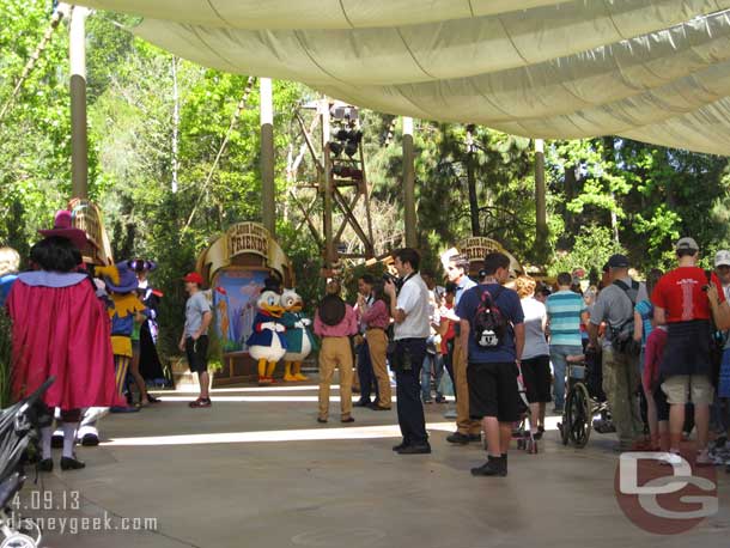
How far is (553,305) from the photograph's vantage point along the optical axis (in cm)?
1409

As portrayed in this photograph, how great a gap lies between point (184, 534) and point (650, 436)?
5.62m

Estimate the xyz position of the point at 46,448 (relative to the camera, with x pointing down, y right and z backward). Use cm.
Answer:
(144, -264, -955)

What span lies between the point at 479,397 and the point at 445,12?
4.66m

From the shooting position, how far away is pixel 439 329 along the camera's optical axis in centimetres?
1438

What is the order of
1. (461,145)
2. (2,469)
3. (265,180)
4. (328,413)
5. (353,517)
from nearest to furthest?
(2,469) < (353,517) < (328,413) < (265,180) < (461,145)

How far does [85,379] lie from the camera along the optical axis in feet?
31.2

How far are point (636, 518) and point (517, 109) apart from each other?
10347 mm

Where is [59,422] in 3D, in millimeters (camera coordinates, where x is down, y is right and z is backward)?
(1572, -3226, -12148)

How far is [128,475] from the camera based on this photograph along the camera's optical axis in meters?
9.45

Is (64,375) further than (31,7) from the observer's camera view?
No

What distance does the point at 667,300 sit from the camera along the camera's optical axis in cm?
985

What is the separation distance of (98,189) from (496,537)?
3665 cm

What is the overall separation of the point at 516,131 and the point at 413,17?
6737mm

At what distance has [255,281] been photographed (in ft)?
75.2

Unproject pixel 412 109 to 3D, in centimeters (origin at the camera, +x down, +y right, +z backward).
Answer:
(-244, 70, -1709)

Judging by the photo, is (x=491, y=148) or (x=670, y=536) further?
(x=491, y=148)

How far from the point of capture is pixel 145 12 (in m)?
12.6

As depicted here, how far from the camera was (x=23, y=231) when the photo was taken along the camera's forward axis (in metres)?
20.8

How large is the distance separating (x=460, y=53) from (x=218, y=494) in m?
7.66

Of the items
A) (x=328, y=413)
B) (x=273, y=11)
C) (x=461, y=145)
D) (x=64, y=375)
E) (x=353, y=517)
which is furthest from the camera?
(x=461, y=145)

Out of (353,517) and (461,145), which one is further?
(461,145)

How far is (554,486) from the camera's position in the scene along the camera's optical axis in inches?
348
